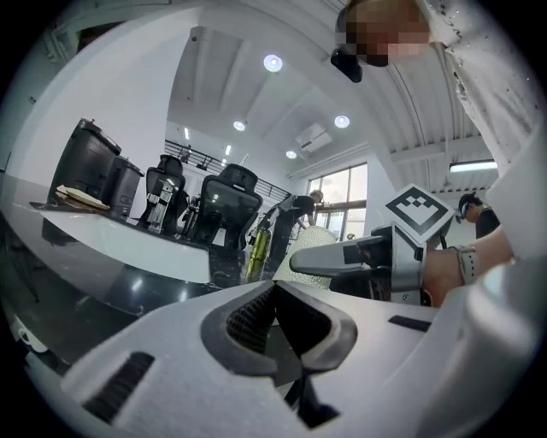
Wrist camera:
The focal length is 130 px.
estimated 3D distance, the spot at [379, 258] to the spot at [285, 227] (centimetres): 135.7
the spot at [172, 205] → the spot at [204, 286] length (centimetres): 112.4
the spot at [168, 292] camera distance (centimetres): 13.5
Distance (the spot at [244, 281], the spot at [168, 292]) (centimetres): 18.8
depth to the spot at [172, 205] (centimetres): 97.2
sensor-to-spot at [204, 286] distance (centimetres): 20.1
